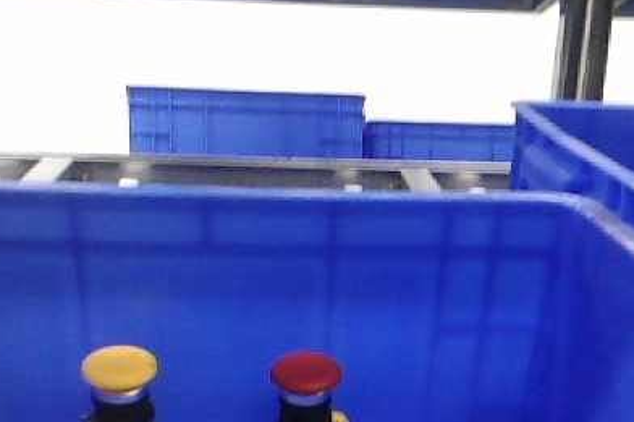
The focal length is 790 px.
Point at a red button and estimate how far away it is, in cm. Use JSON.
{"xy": [306, 372], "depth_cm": 41.1}
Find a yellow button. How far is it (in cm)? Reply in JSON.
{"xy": [118, 367], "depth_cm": 40.2}
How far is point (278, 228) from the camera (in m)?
0.422
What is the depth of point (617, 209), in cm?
49.6
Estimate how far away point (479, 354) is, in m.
0.464
